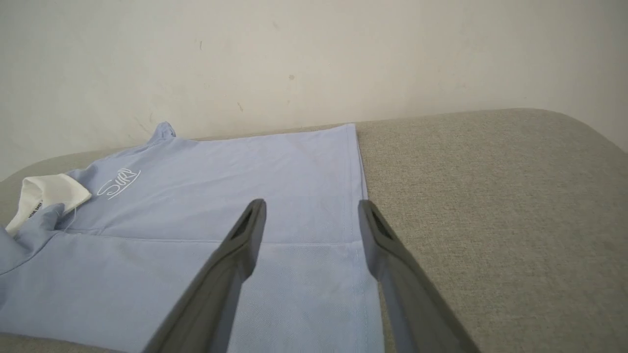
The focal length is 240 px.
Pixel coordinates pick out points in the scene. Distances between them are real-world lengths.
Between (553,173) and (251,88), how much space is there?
0.477 metres

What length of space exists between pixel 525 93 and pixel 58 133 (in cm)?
109.4

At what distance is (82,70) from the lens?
1.608 feet

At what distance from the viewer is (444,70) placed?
0.425 metres

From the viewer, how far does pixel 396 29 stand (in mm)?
389

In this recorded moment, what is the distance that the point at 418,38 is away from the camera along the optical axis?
15.58 inches

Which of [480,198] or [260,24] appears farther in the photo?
[260,24]

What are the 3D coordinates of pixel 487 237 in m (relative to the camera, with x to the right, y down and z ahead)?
(0.144, 0.051, 0.196)

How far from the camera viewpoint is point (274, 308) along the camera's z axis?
182 millimetres

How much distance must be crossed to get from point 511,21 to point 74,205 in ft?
2.235

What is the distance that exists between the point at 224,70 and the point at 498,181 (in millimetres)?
472

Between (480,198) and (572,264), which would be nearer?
(572,264)

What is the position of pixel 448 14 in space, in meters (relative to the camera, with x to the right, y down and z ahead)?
(0.212, -0.251, 0.367)

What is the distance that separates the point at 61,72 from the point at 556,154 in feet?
2.877

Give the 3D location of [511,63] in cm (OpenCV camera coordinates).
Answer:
(34.2, -19.4, 40.3)

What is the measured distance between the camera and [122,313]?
7.72 inches

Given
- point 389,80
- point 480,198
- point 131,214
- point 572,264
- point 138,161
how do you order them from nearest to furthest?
point 572,264 < point 480,198 < point 131,214 < point 138,161 < point 389,80

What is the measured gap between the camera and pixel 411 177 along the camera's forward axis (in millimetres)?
262

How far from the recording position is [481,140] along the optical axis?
29.9cm

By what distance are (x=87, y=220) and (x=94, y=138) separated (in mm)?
470

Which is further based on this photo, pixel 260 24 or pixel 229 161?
pixel 260 24

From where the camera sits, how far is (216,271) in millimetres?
71

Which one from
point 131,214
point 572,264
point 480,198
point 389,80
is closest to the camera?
point 572,264
